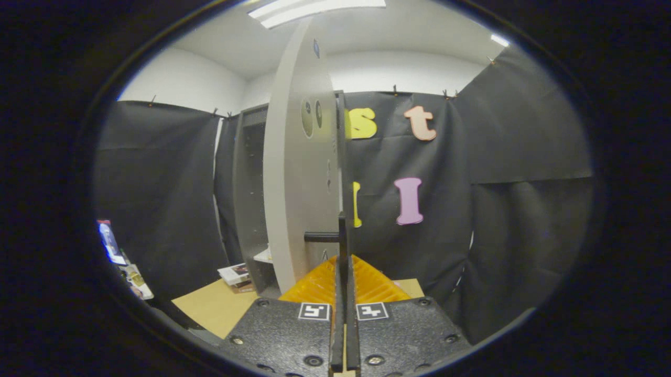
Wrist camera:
Checking: how far is the point at (230, 175) from my camera right now? I need it in metres. A rough figure will do. Digits only.

1.05

Give me the depth of the point at (248, 216). I need it in metres. A rough figure will do. Digits only.

0.57

How far does the camera sit from the point at (467, 140)? I need it in metres. A rough figure will do. Digits only.

0.74

Would you say the point at (234, 129) is behind the point at (379, 210), depth-wise, from the camera's view? Answer yes or no.

yes

Depth reading at the point at (217, 141)? I need it in metres. A rough figure will do. Digits only.

1.08

How far is the point at (212, 142) from where the picture was taken? I need it in metres. A rough figure will do. Digits only.

1.03

